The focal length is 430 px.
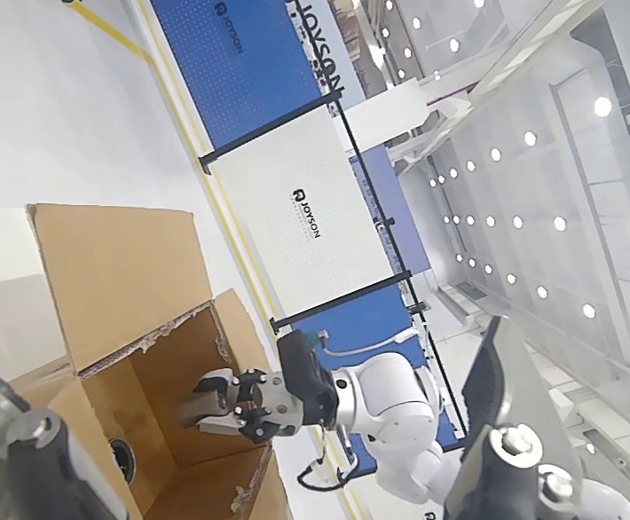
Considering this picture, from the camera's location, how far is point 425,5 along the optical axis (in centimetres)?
670.1

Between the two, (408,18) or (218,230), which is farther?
(408,18)

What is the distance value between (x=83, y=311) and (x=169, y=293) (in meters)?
0.14

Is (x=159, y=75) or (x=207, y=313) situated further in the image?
(x=159, y=75)

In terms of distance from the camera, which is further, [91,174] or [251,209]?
[251,209]

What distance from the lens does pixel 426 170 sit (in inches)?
286.83

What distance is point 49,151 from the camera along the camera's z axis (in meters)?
1.65

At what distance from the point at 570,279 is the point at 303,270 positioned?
4.99 metres

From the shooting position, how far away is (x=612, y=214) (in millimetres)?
5414

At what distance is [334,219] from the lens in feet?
10.45

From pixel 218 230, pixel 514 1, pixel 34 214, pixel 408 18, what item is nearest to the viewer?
pixel 34 214

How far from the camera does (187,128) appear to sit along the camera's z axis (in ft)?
10.78

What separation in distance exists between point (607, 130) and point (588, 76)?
0.65 meters

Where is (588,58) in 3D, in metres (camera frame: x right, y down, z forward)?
(3.044, -2.243, 5.006)

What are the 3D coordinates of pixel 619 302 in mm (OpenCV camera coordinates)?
(4015, 549, 5696)

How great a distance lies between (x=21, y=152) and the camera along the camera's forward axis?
4.875 feet

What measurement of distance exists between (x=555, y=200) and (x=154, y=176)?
569.5 cm

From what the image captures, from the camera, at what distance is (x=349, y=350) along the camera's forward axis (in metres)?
3.30

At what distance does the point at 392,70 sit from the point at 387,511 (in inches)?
245.43

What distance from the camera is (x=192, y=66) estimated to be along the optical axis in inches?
127.11

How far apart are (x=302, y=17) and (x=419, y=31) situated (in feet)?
14.18

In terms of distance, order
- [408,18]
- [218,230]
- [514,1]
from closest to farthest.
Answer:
1. [218,230]
2. [514,1]
3. [408,18]

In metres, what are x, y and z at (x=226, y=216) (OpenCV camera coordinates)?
(-0.688, -0.341, 3.327)
